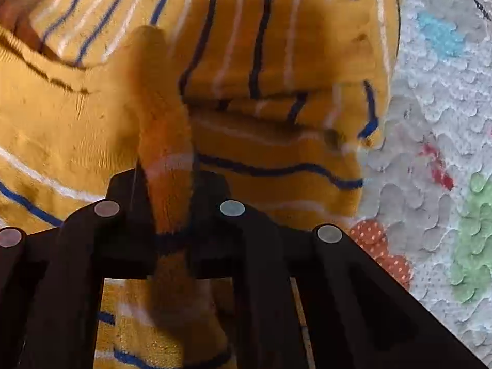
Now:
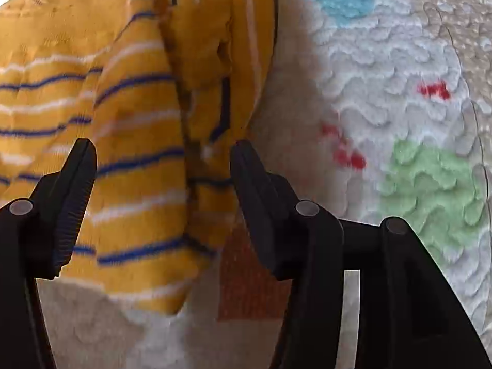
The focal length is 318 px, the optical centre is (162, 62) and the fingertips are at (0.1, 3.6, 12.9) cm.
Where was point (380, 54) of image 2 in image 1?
[468, 94]
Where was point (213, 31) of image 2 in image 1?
[353, 29]
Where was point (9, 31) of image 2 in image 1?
out of view
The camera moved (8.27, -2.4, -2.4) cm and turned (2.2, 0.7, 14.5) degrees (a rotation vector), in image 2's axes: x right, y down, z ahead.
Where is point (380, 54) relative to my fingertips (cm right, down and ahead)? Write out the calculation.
Match in image 1: (468, 94)
Lens distortion: too large to triangulate
Depth ≈ 18.6 cm
Right of the camera ≈ 15.4 cm
Down from the camera ≈ -0.5 cm
Offset = (right, down, depth) − fingertips = (15.4, -0.5, 18.6) − (0.1, 3.6, 12.9) = (15.3, -4.1, 5.7) cm
Between the fingers? no
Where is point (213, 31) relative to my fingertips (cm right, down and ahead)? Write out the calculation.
Match in image 1: (353, 29)
Lens distortion: too large to triangulate
Depth ≈ 21.0 cm
Right of the camera = (x − centre x) × depth ÷ focal length = (213 − 162) × 21.0 ÷ 318 = 3.4 cm
Down from the camera = (y − centre y) × depth ÷ focal length = (31 − 62) × 21.0 ÷ 318 = -2.0 cm
Offset = (right, down, depth) − fingertips = (3.4, -2.0, 21.0) − (0.1, 3.6, 12.9) = (3.3, -5.6, 8.1) cm
Between the fingers? no
